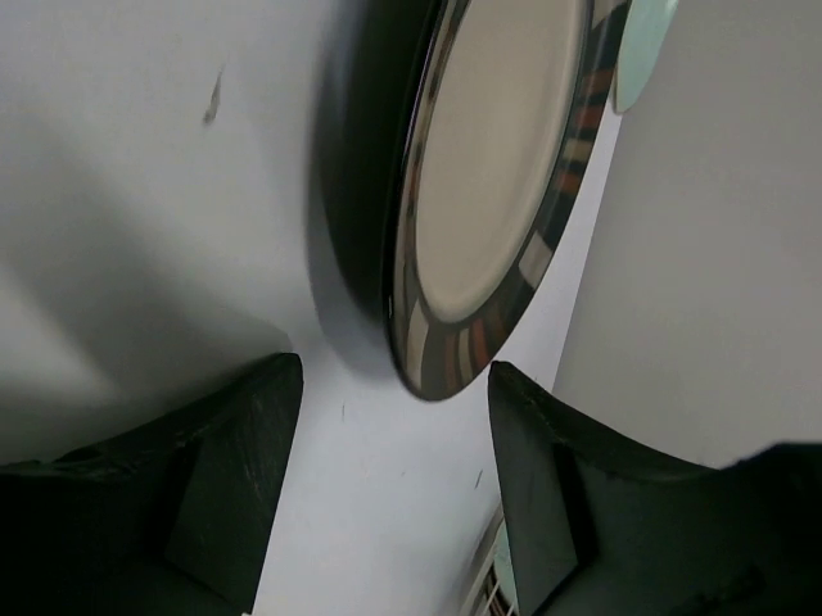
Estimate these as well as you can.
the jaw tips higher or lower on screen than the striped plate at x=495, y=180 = lower
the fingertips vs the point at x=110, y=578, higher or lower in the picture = higher
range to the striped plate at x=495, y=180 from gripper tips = 113 mm
